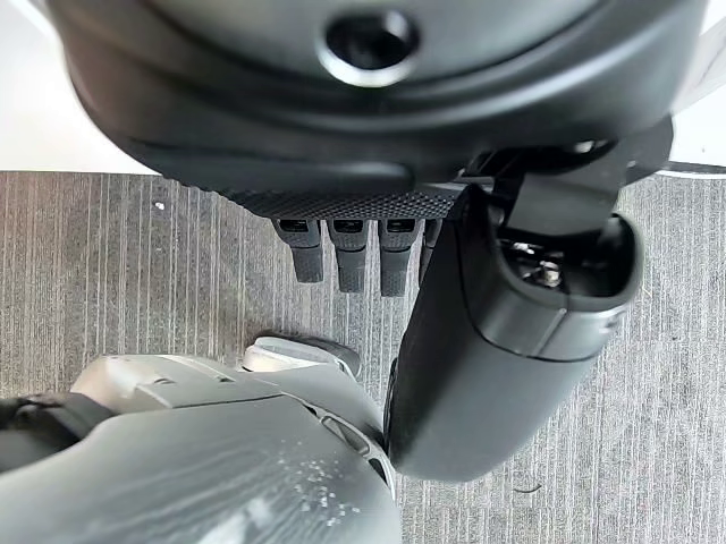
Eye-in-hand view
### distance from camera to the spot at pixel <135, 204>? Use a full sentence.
Measured from the camera, the spot at pixel <135, 204> is 55 centimetres away.

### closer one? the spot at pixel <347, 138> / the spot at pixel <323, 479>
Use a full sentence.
Between the spot at pixel <347, 138> and the spot at pixel <323, 479>, the lens is nearest to the spot at pixel <347, 138>.

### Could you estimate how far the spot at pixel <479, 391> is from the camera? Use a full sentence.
Measured from the camera, the spot at pixel <479, 391> is 7 centimetres away.

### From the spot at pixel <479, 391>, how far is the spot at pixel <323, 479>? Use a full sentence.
As the crow flies, the spot at pixel <479, 391> to the spot at pixel <323, 479> is 5 centimetres.

